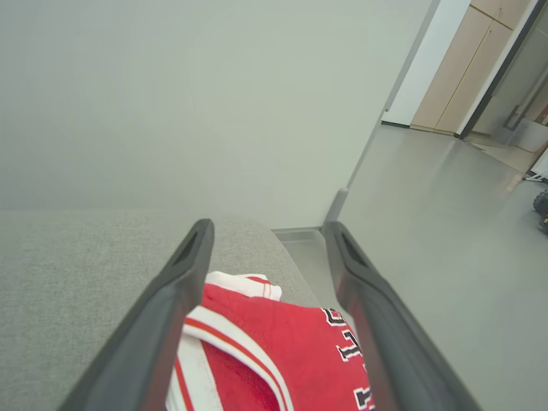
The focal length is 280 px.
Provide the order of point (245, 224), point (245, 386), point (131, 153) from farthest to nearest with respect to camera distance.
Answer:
point (131, 153) → point (245, 224) → point (245, 386)

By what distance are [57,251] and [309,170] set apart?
627mm

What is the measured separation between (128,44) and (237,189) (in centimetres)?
39.0

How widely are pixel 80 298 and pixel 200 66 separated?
46.0cm

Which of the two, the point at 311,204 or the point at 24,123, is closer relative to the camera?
the point at 24,123

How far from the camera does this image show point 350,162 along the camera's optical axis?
0.847 m

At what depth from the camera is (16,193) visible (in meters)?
0.526

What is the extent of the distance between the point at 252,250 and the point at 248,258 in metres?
0.020

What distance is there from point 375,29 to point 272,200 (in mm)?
483

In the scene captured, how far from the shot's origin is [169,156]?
61.0 centimetres

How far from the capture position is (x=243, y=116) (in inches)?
24.76

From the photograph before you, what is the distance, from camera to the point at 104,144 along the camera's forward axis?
0.543m

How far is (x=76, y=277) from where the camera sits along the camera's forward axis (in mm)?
269

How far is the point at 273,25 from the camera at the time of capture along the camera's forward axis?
0.549 metres

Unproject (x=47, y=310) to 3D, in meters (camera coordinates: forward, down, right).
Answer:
(0.231, 0.093, -0.199)

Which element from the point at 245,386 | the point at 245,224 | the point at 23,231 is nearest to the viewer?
the point at 245,386

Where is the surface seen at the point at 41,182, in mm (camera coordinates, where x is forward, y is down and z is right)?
(534, -46, -473)

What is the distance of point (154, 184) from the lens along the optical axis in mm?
633

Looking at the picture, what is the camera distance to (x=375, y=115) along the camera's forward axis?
783 millimetres

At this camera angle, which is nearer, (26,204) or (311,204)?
(26,204)

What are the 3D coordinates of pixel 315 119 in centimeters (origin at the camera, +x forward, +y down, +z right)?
(71.5, -21.9, 10.4)

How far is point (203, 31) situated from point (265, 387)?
1.838 feet

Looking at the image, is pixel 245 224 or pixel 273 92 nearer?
pixel 245 224
